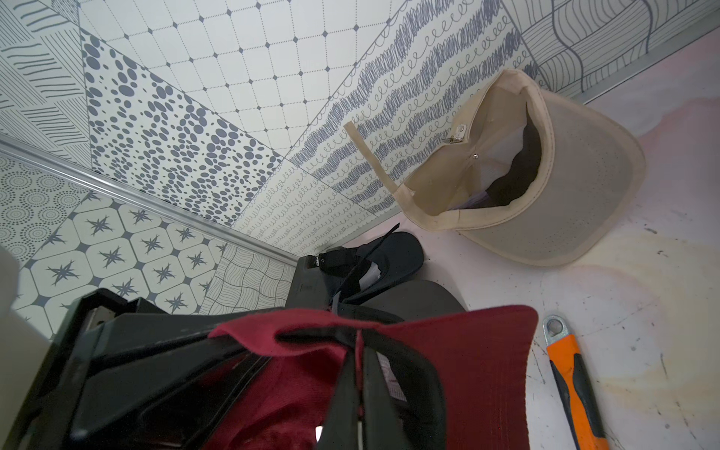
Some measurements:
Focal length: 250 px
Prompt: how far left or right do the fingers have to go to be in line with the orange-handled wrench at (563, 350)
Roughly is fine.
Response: Right: 0.21 m.

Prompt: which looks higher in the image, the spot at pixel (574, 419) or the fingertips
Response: The fingertips.

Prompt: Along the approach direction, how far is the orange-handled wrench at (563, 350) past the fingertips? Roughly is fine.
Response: Roughly 0.11 m.

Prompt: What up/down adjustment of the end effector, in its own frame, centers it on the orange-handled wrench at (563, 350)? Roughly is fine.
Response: Down: 0.14 m.

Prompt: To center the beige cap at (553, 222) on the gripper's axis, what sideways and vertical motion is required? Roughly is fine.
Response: Right: 0.23 m, down: 0.05 m.

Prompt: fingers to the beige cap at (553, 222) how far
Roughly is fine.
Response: Roughly 0.31 m.

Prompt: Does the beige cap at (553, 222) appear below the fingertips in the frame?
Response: No.

